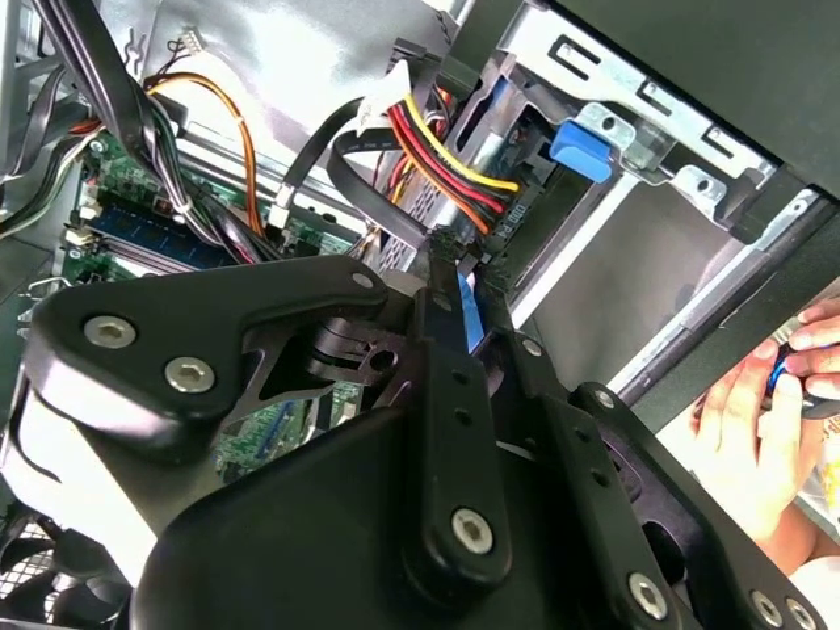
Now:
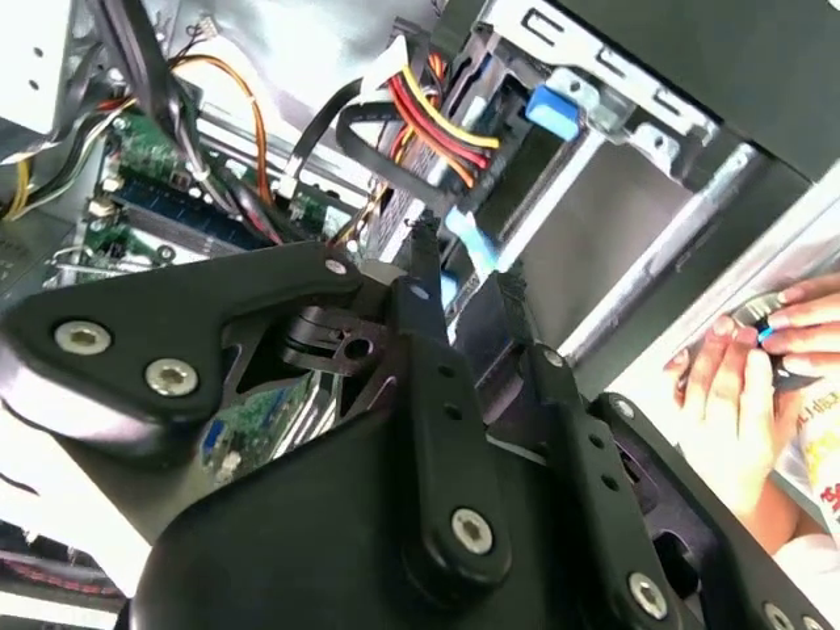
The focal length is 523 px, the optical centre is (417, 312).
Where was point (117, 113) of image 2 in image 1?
[93, 136]
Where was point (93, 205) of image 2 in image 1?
[70, 234]
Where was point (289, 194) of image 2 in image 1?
[280, 224]
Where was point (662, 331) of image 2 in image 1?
[699, 390]
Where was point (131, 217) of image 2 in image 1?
[112, 245]
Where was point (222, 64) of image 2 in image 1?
[207, 82]
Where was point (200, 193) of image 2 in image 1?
[184, 221]
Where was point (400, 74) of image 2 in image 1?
[402, 103]
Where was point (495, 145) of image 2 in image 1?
[513, 188]
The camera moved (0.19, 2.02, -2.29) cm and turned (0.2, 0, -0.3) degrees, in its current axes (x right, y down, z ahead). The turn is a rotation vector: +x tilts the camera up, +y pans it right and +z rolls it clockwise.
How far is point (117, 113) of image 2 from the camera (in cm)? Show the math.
In image 1: (93, 136)
Lens distortion: small
With the camera's turn undone = (93, 136) rotated by (-0.2, 0, 0.3) degrees = (94, 136)
Disparity in x = 94 - 117 = -23 px
Pixels from centre = 94 - 417 = -323 px
Depth = (focal length · move right - pixels from centre · move ahead) / disparity = (523 · 0.19 - (-323) · (-2.29)) / (-23) = (99.37 - 739.67) / (-23) = -640.3 / (-23) = 27.8 cm
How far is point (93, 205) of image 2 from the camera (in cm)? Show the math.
In image 1: (70, 234)
Lens distortion: small
With the camera's turn undone = (70, 234) rotated by (-0.2, 0, 0.3) degrees = (71, 234)
Disparity in y = 234 - 205 = 29 px
Pixels from centre = 234 - 312 = -78 px
Depth = (focal length · move down - pixels from centre · move ahead) / disparity = (523 · 2.02 - (-78) · (-2.29)) / 29 = (1056.46 - 178.62) / 29 = 877.84 / 29 = 30.3 cm
